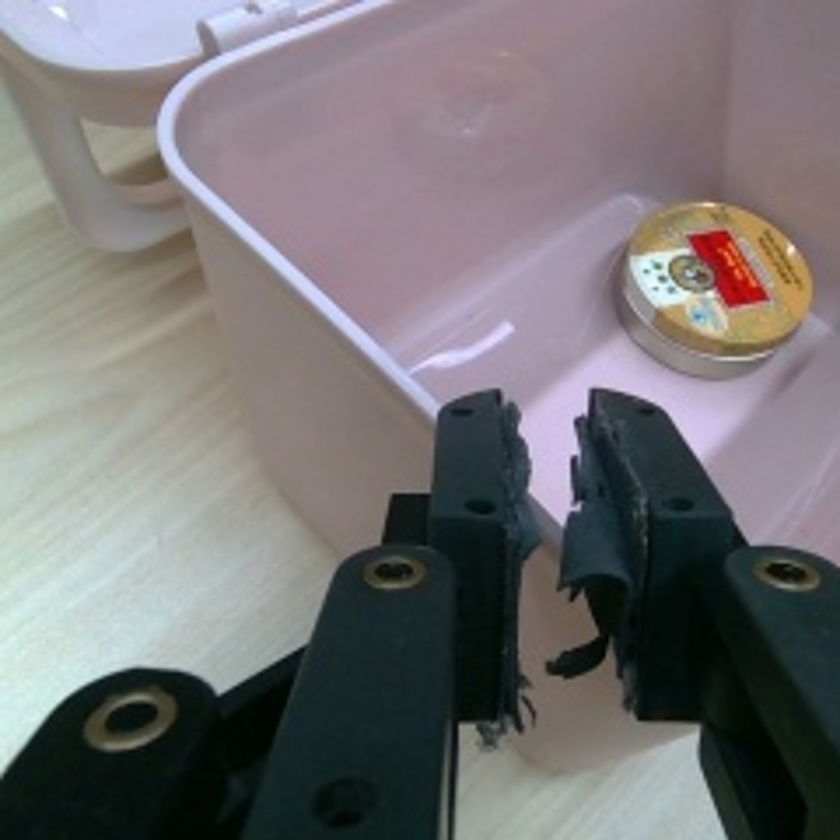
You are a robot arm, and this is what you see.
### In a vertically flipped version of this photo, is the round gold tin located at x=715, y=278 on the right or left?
right

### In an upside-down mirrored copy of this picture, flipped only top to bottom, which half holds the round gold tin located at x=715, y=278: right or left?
right

